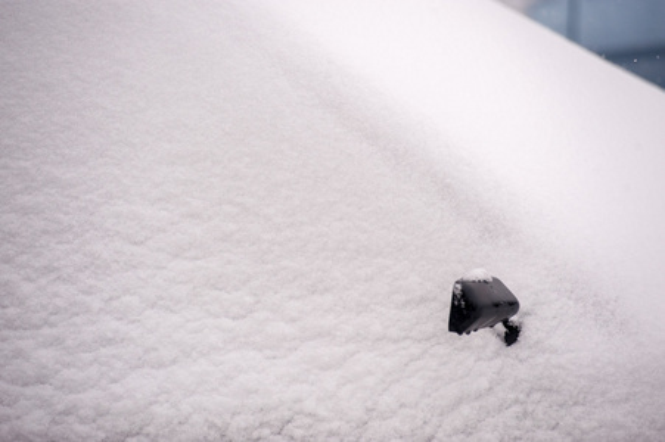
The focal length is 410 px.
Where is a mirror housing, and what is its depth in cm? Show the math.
Position in the image: (482, 307)
Opposite edges: (451, 301), (515, 313)
Span in pixels = sqrt((515 - 451)**2 + (313 - 301)**2) = 65 px
Real span ~ 15.0 cm
Distance from the camera = focal length * real span / span in pixels = 410 * 15.0 / 65 = 94.6 cm
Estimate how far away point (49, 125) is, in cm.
126.7
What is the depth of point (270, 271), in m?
1.063
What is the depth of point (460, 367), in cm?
96.9
